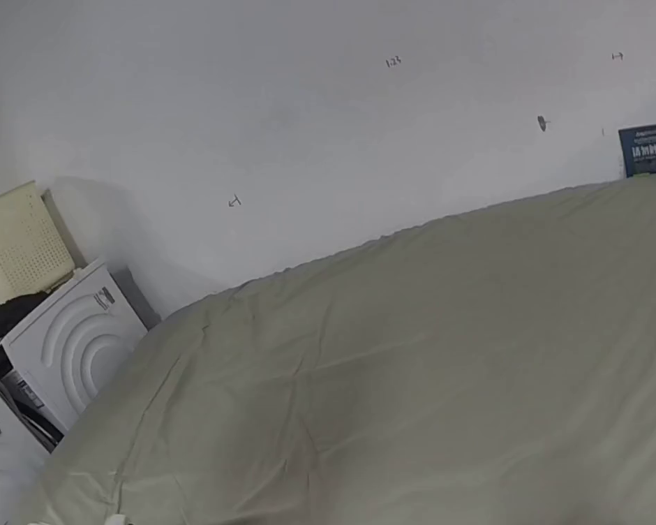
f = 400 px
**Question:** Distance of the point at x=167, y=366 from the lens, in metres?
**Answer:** 0.963 metres

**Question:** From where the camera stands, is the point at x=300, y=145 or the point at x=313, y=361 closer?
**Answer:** the point at x=313, y=361

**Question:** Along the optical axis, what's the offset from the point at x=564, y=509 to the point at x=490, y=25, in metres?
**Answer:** 0.689 metres

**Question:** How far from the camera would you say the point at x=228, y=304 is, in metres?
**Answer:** 1.216 metres

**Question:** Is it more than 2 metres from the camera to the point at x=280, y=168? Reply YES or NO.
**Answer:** NO

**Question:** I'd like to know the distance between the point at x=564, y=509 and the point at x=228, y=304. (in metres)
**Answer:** 1.101 metres

